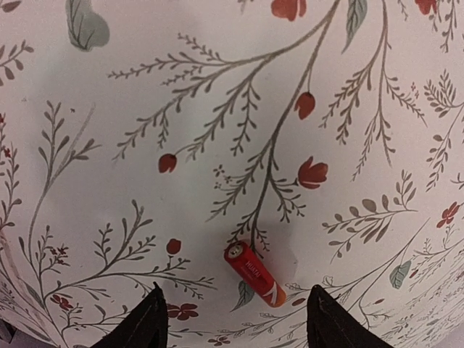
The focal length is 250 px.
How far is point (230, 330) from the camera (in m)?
0.130
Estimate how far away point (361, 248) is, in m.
0.106
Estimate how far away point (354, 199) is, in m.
0.091
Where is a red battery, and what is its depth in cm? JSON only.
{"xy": [254, 274], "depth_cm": 9.1}
